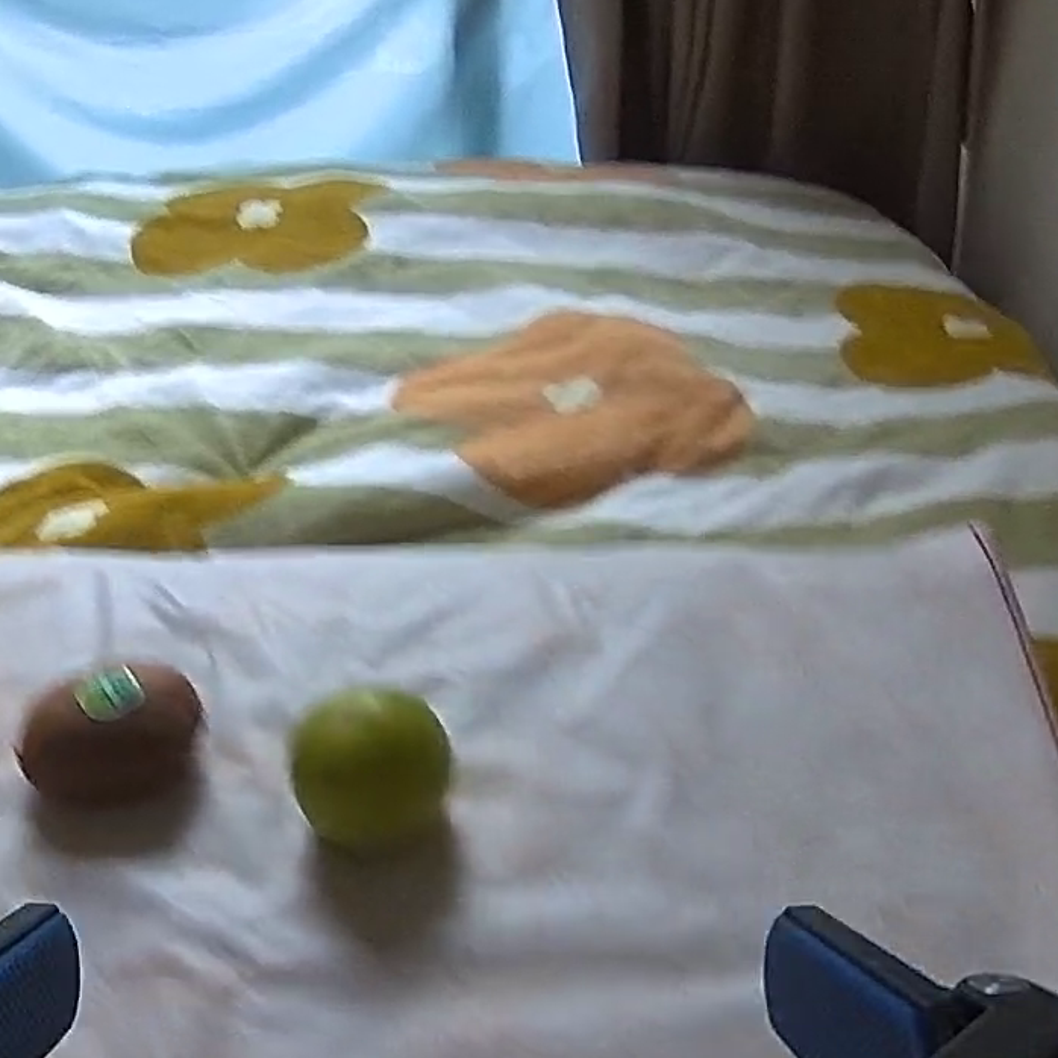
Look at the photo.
### Suppose the camera faces due south. Is the loose green apple at column 370, row 769 on the east or west side of the sticker at column 108, row 688?
west

### To avoid crossing, the arm entering from the image's right edge should take which object, the sticker at column 108, row 688 or the loose green apple at column 370, row 769?
the loose green apple

